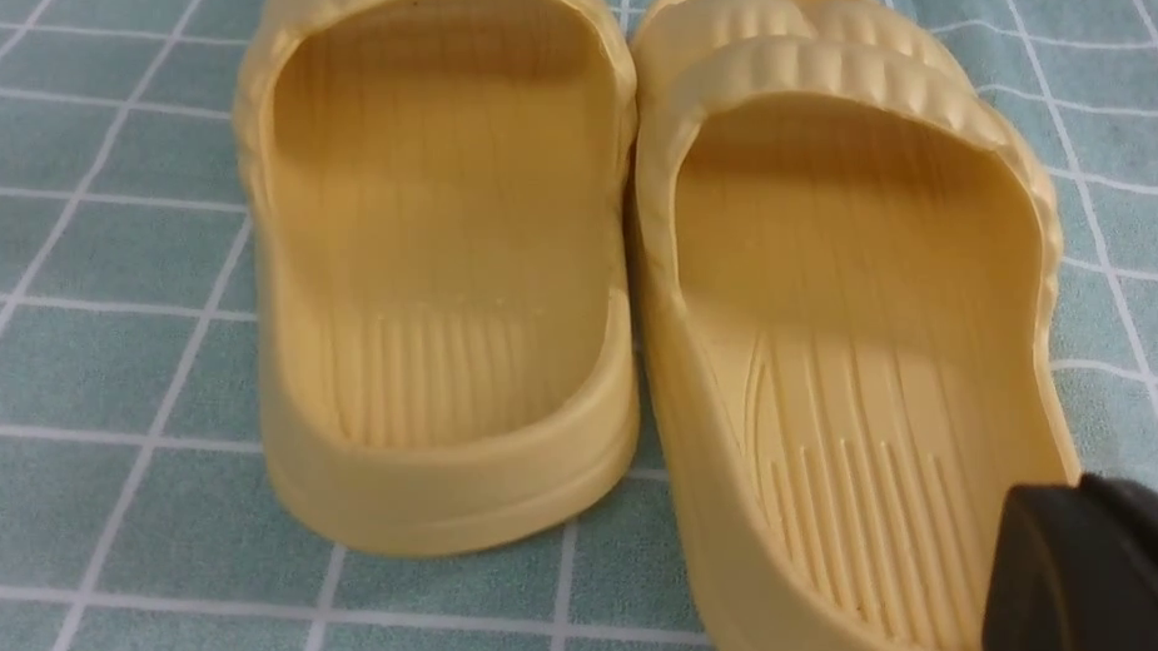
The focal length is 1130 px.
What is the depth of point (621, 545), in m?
0.246
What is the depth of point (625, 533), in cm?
24.8
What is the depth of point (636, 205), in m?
0.286
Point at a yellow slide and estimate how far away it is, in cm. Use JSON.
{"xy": [854, 331], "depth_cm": 27.5}
